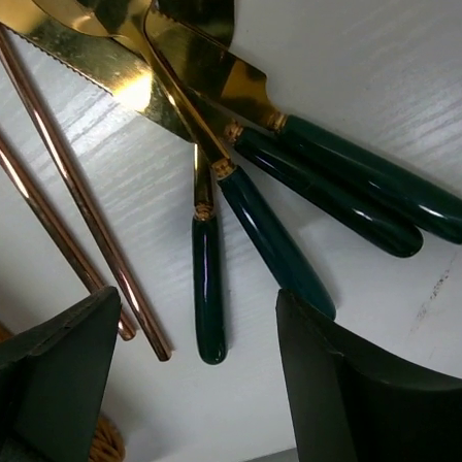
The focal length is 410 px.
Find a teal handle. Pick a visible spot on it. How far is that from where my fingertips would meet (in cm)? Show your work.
Where the fingertips would meet: pixel (196, 296), depth ≈ 14.9 cm
Teal handle: pixel (424, 203), depth ≈ 14.0 cm
Ahead = object depth - fingertip depth = 14.0 - 14.9 = -0.9 cm
Right of the fingertips ≈ 8.0 cm
Down from the fingertips ≈ -3.3 cm
Distance = √(ahead² + right² + down²) = √((-0.9)² + 8.0² + (-3.3)²) = 8.7 cm
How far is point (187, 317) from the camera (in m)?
0.198
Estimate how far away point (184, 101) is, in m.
0.136
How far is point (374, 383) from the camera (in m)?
0.061
